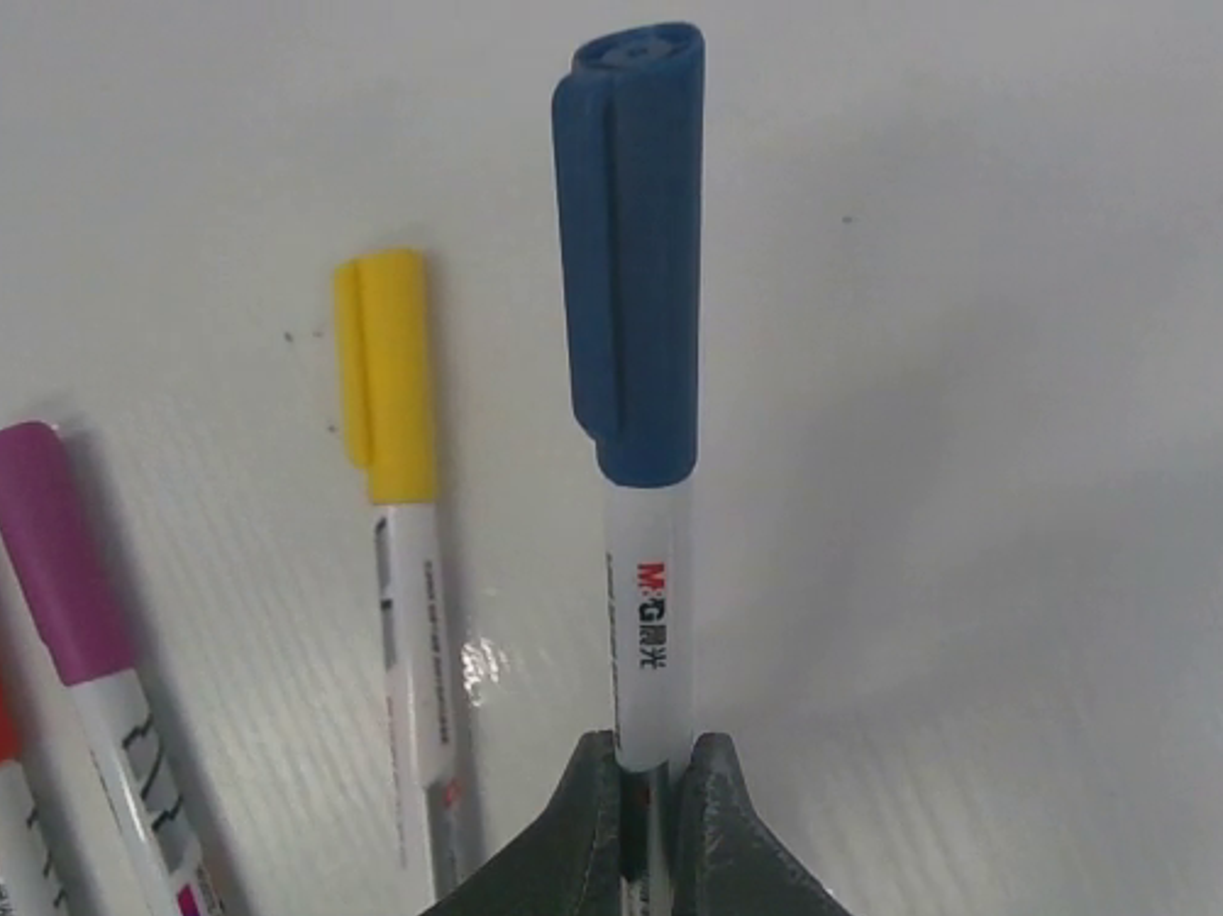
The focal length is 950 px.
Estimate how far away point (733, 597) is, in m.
0.167
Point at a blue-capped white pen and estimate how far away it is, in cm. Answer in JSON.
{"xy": [626, 103], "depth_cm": 7.6}
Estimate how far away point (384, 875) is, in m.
0.167
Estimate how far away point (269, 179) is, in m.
0.155
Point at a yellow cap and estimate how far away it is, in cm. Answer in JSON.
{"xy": [382, 306], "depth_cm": 14.9}
